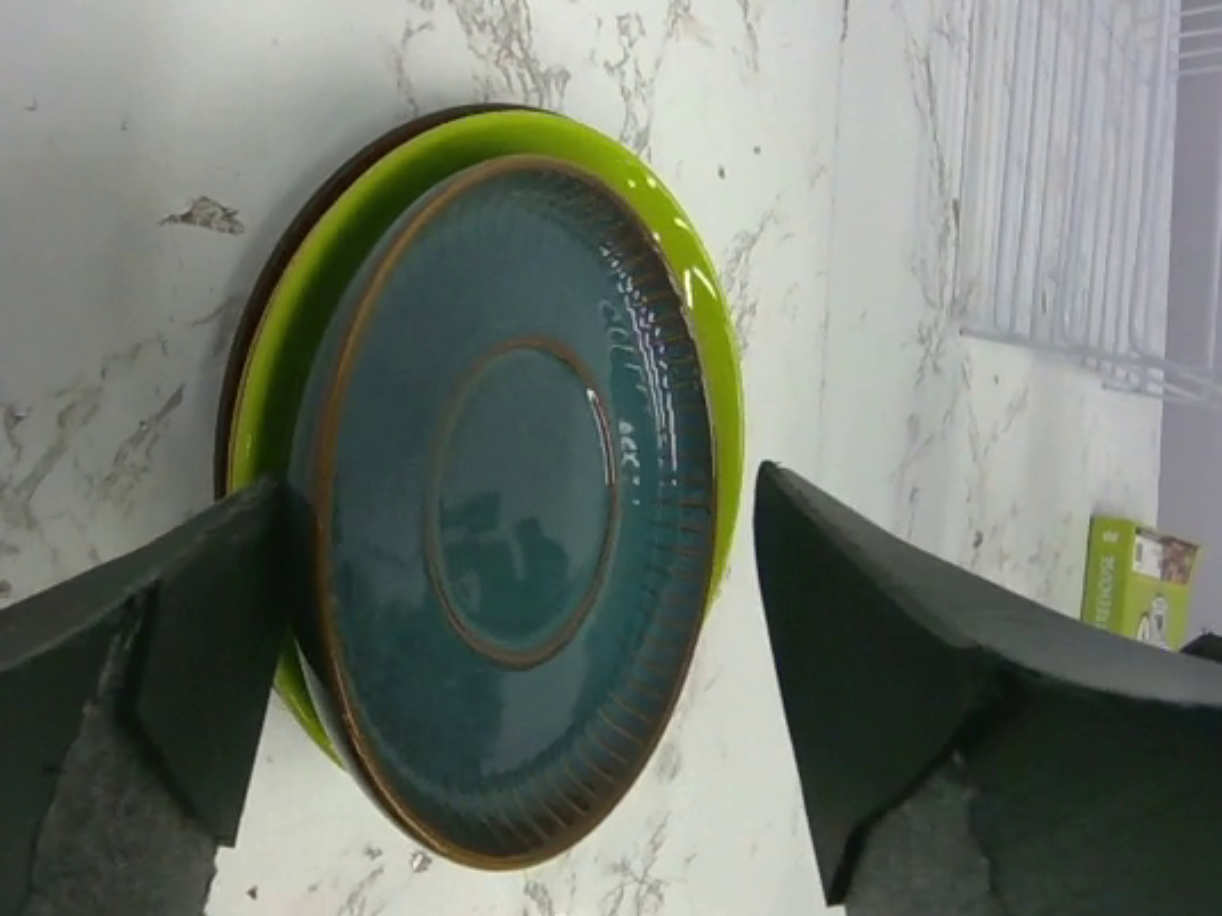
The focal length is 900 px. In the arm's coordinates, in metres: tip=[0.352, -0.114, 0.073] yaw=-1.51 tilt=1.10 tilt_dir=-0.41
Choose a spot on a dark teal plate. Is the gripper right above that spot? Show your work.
Dark teal plate: at (503, 458)
Where the gripper would land: (425, 485)
Gap right in the picture ~ 0.022 m
Gap up in the picture ~ 0.004 m
Picture right, in the arm's axes = (cos(yaw), sin(yaw)) = (cos(-1.51), sin(-1.51)) = (0.061, -0.998)
Picture up, in the arm's axes = (-sin(yaw), cos(yaw)) = (0.998, 0.061)
Move = gap right * picture right + gap up * picture up = 0.022 * (0.061, -0.998) + 0.004 * (0.998, 0.061) = (0.005, -0.022) m
Target = tip + move = (0.352, -0.114) + (0.005, -0.022) = (0.357, -0.136) m
Length of the move = sqrt(0.005**2 + (-0.022)**2) = 0.023 m
Lined up (within 0.02 m)? 0.023 >= 0.02, so no
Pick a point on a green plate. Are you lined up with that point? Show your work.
Green plate: at (330, 254)
Where the gripper would land: (425, 485)
Gap right in the picture ~ -0.024 m
Gap up in the picture ~ 0.041 m
Picture right, in the arm's axes = (cos(yaw), sin(yaw)) = (cos(-1.51), sin(-1.51)) = (0.061, -0.998)
Picture up, in the arm's axes = (-sin(yaw), cos(yaw)) = (0.998, 0.061)
Move = gap right * picture right + gap up * picture up = -0.024 * (0.061, -0.998) + 0.041 * (0.998, 0.061) = (0.039, 0.026) m
Target = tip + move = (0.352, -0.114) + (0.039, 0.026) = (0.391, -0.088) m
Length of the move = sqrt(0.039**2 + 0.026**2) = 0.047 m
Lined up (within 0.02 m)? 0.047 >= 0.02, so no
